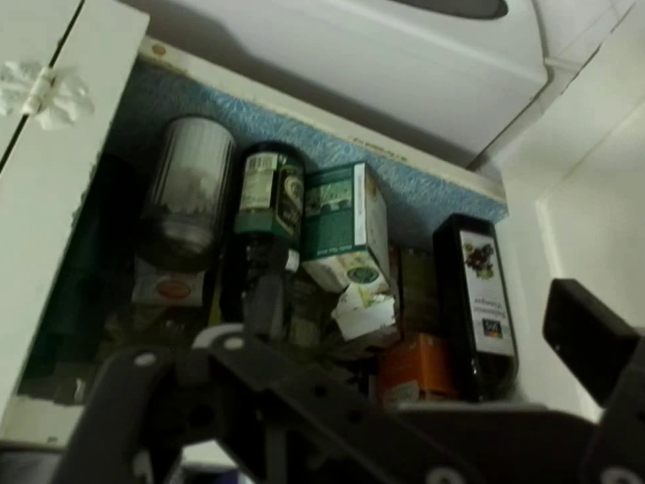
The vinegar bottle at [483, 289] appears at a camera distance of 530 millimetres.
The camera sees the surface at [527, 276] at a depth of 472 millimetres.
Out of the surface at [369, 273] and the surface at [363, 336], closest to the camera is the surface at [369, 273].
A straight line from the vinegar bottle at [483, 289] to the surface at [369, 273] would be 137 millimetres long.
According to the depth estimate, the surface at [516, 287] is 529 millimetres from the camera.
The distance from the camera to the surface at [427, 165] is 521 millimetres.
